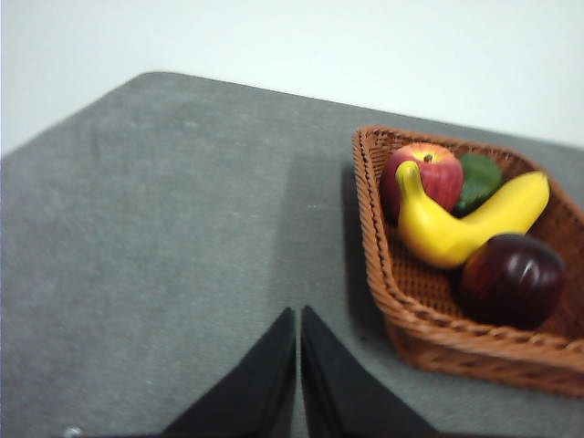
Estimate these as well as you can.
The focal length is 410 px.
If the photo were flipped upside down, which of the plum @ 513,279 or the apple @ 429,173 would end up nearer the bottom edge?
The apple.
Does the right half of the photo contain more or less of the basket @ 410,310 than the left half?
More.
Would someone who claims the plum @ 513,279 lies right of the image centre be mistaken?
No.
